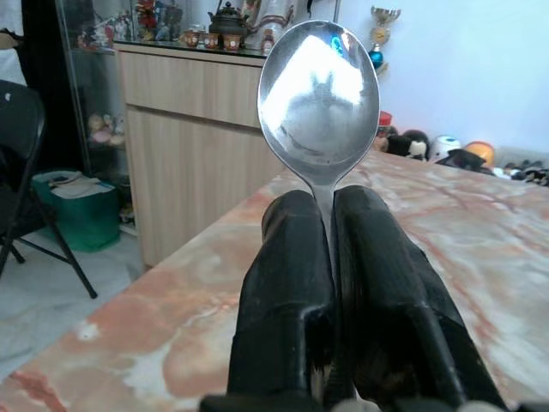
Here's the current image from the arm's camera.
At what distance from the camera does the surface at (161,392) appear?
A. 108 millimeters B. 230 millimeters

B. 230 millimeters

At what distance from the camera does the surface at (198,38) appear?
A. 929 millimeters B. 1713 millimeters

A. 929 millimeters

At what distance from the camera does the spoon at pixel (321,93) appear?
A. 57 millimeters B. 113 millimeters

B. 113 millimeters

